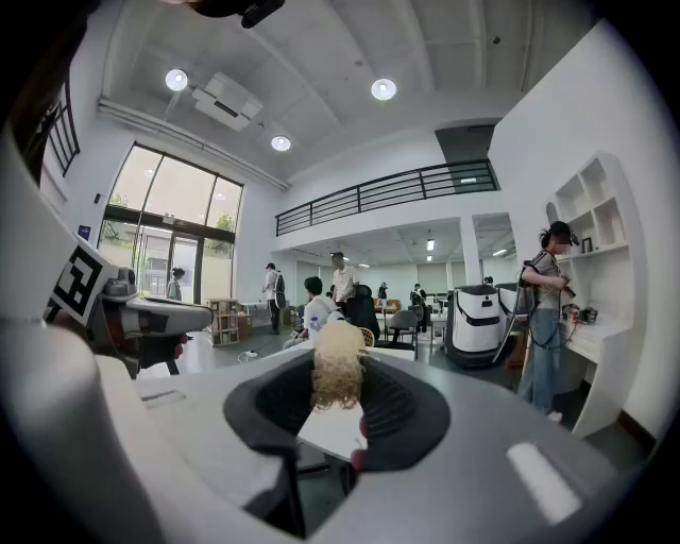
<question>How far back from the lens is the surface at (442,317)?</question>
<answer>268.5 cm</answer>
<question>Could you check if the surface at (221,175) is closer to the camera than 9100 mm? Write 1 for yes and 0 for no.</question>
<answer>1</answer>
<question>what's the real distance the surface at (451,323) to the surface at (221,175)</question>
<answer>664.2 cm</answer>
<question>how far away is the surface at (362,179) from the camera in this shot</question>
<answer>385.9 cm</answer>
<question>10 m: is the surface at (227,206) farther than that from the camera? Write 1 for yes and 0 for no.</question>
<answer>0</answer>
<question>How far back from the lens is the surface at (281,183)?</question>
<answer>508.1 cm</answer>
